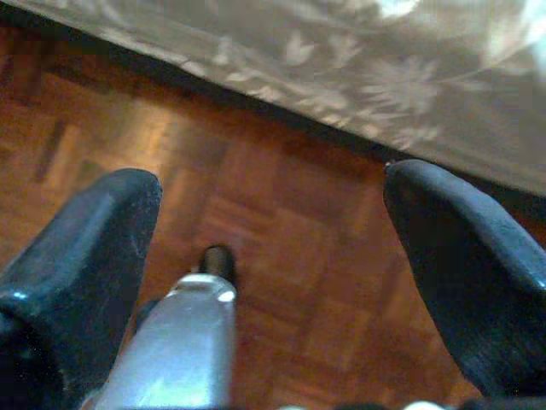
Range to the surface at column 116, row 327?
7.4 centimetres
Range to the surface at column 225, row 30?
40.5 centimetres
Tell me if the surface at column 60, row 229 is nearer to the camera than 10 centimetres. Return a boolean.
True
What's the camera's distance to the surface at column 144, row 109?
64.0 centimetres
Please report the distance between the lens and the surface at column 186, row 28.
43.0 centimetres
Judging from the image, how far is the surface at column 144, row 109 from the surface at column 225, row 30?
29.9 centimetres
